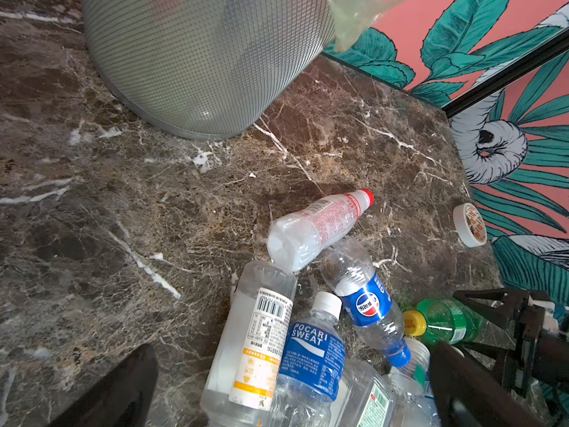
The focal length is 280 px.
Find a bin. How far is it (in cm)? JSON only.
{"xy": [203, 46], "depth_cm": 20.6}
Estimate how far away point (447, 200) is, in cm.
63.0
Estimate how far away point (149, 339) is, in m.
0.240
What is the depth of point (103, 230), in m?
0.247
